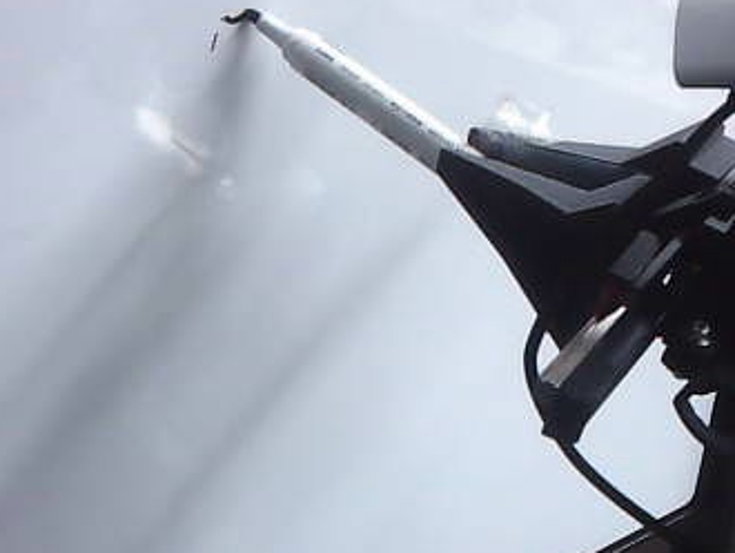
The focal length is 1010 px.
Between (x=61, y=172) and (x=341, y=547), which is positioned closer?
(x=61, y=172)

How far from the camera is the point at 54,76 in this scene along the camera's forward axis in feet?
1.197

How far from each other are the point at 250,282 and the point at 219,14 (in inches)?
4.40

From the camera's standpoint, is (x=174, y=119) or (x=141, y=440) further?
(x=141, y=440)

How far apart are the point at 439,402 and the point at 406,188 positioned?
131mm

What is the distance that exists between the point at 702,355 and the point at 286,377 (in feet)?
0.735

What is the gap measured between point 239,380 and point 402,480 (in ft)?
0.438

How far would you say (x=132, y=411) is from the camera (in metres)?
0.436

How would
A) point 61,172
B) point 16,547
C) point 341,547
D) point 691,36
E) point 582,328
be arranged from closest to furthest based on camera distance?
point 691,36 → point 582,328 → point 61,172 → point 16,547 → point 341,547

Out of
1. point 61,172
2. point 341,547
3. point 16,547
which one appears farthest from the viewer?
point 341,547

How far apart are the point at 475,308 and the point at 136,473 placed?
0.188m

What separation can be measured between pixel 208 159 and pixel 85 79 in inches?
2.21

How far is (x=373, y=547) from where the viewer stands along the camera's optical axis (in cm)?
55.6

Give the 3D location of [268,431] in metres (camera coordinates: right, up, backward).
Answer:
(-0.047, -0.074, -0.481)

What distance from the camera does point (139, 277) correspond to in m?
0.413

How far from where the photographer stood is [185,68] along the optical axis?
1.273 ft

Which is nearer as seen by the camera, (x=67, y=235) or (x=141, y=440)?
(x=67, y=235)

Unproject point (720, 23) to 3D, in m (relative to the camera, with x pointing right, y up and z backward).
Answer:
(0.087, 0.062, -0.252)

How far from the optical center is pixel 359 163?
1.465 feet

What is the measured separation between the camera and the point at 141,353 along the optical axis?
428 mm

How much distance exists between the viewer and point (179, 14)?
0.379 metres

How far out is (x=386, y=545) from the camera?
0.563m

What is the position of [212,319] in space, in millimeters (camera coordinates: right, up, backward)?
(-66, -19, -439)
